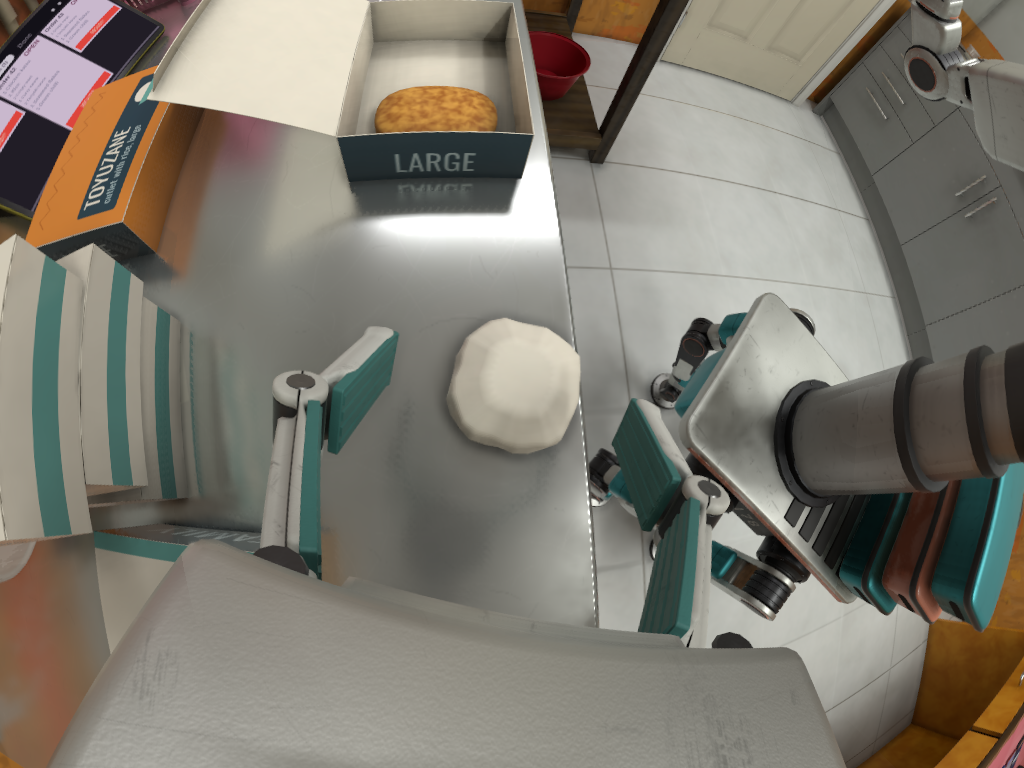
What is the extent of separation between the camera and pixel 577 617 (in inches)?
9.16

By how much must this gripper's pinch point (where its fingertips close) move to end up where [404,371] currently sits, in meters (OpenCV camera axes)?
(-0.061, -0.015, 0.076)

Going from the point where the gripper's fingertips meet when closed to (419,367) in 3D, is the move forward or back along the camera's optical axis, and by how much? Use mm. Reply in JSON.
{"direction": "forward", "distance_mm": 78}

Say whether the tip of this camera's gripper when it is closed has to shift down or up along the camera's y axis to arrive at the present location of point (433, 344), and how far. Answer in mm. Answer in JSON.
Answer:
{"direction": "up", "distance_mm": 31}

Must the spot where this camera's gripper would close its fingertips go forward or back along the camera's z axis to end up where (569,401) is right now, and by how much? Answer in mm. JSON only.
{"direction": "forward", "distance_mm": 59}

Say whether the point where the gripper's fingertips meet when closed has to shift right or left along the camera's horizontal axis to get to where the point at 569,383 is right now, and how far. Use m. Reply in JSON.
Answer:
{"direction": "right", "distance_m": 0.032}

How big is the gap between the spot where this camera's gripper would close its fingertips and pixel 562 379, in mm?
64

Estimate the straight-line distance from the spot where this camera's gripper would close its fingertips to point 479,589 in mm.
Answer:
123

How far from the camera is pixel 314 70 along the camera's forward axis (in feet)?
0.714

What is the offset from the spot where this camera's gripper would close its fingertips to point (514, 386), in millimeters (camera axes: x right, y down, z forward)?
(2, -7, 49)

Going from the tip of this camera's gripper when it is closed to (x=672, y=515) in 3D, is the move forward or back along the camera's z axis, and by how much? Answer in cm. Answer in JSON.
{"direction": "back", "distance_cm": 4.1}

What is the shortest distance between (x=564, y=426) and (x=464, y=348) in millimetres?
67

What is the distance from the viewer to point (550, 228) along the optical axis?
28.2 cm

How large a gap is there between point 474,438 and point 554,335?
71 mm

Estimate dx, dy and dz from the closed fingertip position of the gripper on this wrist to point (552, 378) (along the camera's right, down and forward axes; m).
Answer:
(0.022, -0.011, 0.053)

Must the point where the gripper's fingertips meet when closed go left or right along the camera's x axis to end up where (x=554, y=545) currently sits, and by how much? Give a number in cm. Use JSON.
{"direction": "right", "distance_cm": 2.5}

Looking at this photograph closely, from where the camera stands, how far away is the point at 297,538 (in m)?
0.071

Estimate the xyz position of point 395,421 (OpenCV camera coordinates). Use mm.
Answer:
(-65, 21, 241)

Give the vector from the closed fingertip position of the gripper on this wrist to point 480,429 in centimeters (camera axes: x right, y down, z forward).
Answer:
(-1.5, 1.5, 5.2)

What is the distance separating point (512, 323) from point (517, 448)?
0.067 metres
